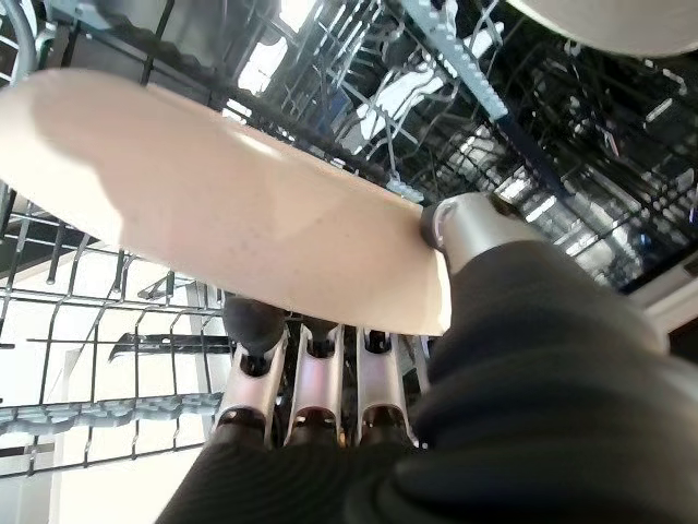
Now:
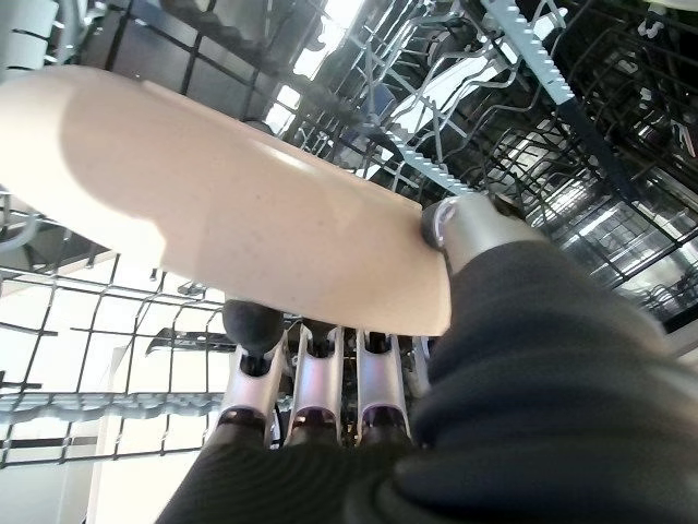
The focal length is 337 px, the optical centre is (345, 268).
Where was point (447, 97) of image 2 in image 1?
[398, 106]
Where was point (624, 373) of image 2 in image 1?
on the gripper
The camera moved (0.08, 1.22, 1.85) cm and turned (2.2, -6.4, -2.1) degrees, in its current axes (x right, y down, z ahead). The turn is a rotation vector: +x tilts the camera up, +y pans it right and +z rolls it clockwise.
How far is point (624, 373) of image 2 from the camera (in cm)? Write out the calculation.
In image 1: it moves with the camera, so can't triangulate
Estimated depth ≈ 4.3 cm
